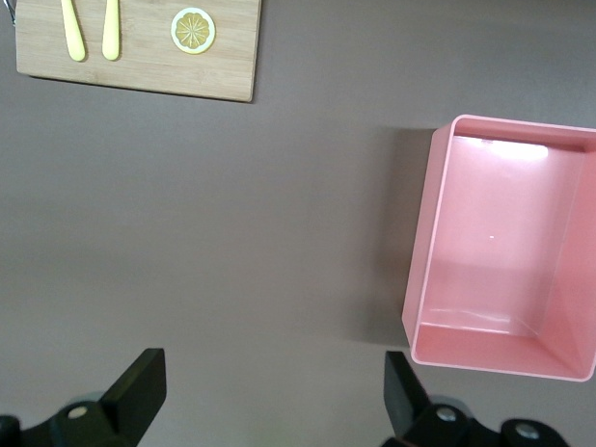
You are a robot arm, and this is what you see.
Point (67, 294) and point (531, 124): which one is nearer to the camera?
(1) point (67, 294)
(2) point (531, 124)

2

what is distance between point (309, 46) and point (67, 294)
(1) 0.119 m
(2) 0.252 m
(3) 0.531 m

3

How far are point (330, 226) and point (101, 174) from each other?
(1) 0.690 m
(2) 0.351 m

2

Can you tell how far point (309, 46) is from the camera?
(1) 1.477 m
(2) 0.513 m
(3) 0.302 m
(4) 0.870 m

2

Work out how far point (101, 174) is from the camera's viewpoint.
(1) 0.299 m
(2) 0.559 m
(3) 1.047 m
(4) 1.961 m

2

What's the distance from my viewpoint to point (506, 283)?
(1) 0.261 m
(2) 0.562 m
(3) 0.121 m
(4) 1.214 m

2

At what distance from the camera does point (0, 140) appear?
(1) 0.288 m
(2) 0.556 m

2

